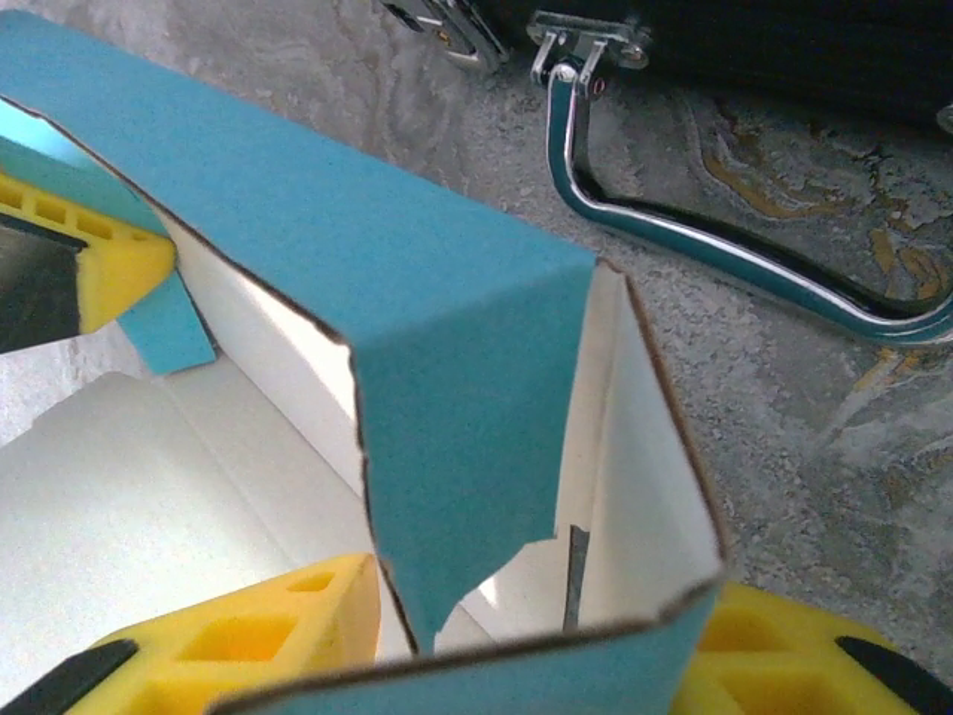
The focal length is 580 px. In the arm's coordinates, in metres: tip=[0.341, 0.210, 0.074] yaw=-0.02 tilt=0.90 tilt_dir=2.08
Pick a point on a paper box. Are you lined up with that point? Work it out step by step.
Paper box: pixel (454, 353)
Where the gripper would land if lowered straight down: (485, 578)
Gap right in the picture: about 0.013 m, after correcting for the viewing angle (in raw pixels, the point is left of the landing spot)
Gap up in the picture: about 0.028 m
Picture right, in the arm's axes = (cos(yaw), sin(yaw)) = (cos(-0.02), sin(-0.02)) = (1.000, -0.020)
Picture up, in the arm's axes = (-sin(yaw), cos(yaw)) = (0.020, 1.000)
Move = gap right * picture right + gap up * picture up = 0.013 * (1.000, -0.020) + 0.028 * (0.020, 1.000) = (0.014, 0.028) m
Goal = tip + move = (0.341, 0.210) + (0.014, 0.028) = (0.355, 0.238) m
Distance to move = sqrt(0.014^2 + 0.028^2) = 0.031 m
Lined up (within 0.02 m)? 0.031 >= 0.02, so no
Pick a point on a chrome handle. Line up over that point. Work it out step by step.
Chrome handle: pixel (772, 268)
Where the gripper would land if lowered straight down: (485, 578)
Gap right in the picture: about 0.046 m
Gap up in the picture: about 0.061 m
Picture right, in the arm's axes = (cos(yaw), sin(yaw)) = (cos(-0.02), sin(-0.02)) = (1.000, -0.020)
Picture up, in the arm's axes = (-sin(yaw), cos(yaw)) = (0.020, 1.000)
Move = gap right * picture right + gap up * picture up = 0.046 * (1.000, -0.020) + 0.061 * (0.020, 1.000) = (0.047, 0.060) m
Goal = tip + move = (0.341, 0.210) + (0.047, 0.060) = (0.388, 0.270) m
Distance to move = sqrt(0.047^2 + 0.060^2) = 0.076 m
Already lined up (within 0.02 m)? 0.076 >= 0.02, so no
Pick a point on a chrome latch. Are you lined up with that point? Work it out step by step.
Chrome latch: pixel (454, 23)
Where the gripper would land if lowered straight down: (485, 578)
Gap right in the picture: about -0.019 m
Gap up in the picture: about 0.144 m
Picture right, in the arm's axes = (cos(yaw), sin(yaw)) = (cos(-0.02), sin(-0.02)) = (1.000, -0.020)
Picture up, in the arm's axes = (-sin(yaw), cos(yaw)) = (0.020, 1.000)
Move = gap right * picture right + gap up * picture up = -0.019 * (1.000, -0.020) + 0.144 * (0.020, 1.000) = (-0.016, 0.144) m
Goal = tip + move = (0.341, 0.210) + (-0.016, 0.144) = (0.325, 0.354) m
Distance to move = sqrt((-0.016)^2 + 0.144^2) = 0.145 m
Lined up (within 0.02 m)? 0.145 >= 0.02, so no
